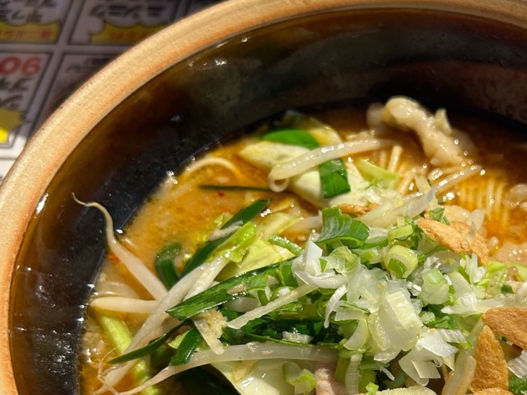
> Looking at the picture, what's the actual width of the chive @ x=233, y=289, in centimeters? Digits only.
0.6
> What's the sliced scallion @ x=220, y=241's width, in centimeters? Digits only.
0.6
> Please report the distance between the lens and the chive @ x=233, y=289. In centimeters, please. Digits only.
30.6
